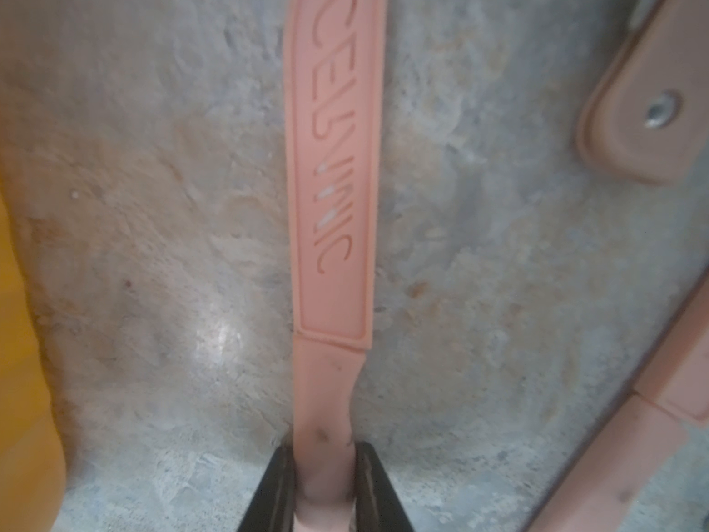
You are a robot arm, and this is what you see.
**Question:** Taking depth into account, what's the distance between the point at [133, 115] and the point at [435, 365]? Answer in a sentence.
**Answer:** I'd say 9.4 cm.

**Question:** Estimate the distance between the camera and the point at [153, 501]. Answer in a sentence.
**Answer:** It's about 9.5 cm away.

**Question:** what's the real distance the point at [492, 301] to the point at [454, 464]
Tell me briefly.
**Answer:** Just about 5.2 cm.

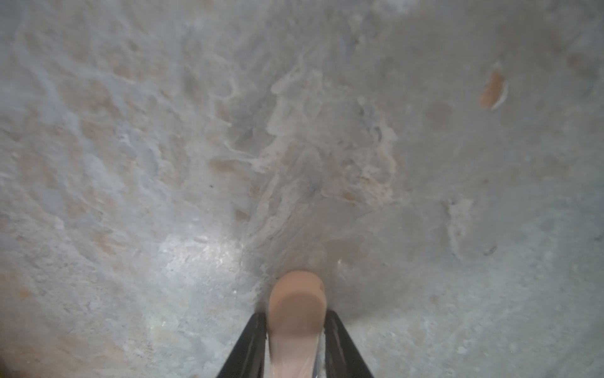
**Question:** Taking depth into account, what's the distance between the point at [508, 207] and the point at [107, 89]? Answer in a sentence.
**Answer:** I'd say 13.8 cm.

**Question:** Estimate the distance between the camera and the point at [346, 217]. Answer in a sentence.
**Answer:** It's about 7.8 cm away.

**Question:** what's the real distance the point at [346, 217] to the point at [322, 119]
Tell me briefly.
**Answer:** Just about 3.3 cm.

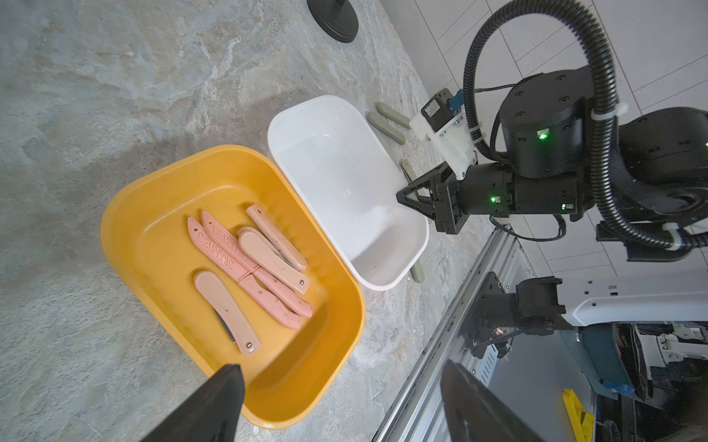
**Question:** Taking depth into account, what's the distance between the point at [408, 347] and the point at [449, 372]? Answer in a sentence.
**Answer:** I'd say 34.0 cm.

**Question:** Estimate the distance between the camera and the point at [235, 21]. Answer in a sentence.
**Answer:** It's about 36.2 cm away.

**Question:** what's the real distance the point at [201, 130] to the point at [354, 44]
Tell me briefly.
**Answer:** Just about 37.2 cm.

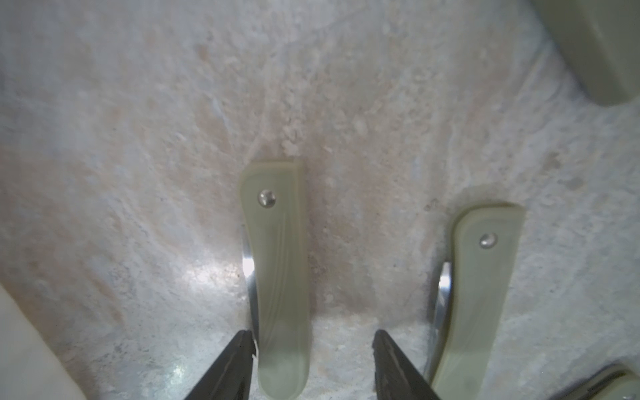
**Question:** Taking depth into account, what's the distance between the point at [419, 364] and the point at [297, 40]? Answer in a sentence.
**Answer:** I'd say 13.7 cm.

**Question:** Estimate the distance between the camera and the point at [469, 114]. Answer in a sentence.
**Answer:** It's about 7.3 cm away.

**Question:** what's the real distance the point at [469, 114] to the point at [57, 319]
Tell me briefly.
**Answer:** Just about 17.9 cm.

